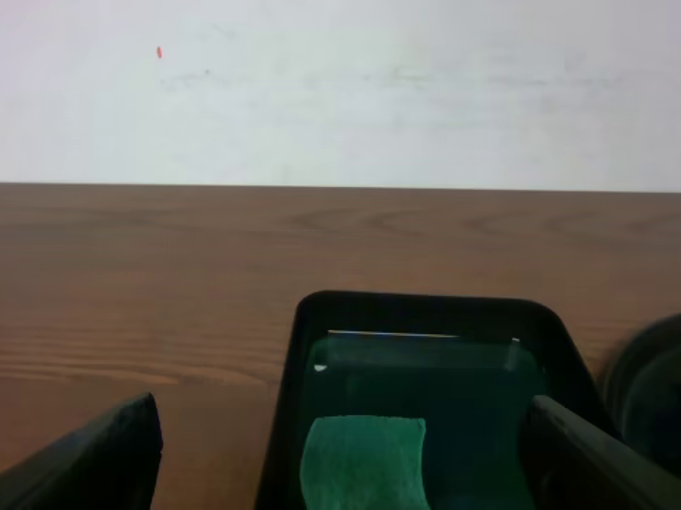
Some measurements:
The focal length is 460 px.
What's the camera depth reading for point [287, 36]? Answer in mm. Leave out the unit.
519
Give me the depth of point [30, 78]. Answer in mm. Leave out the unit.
550
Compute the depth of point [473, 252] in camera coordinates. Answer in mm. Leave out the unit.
476
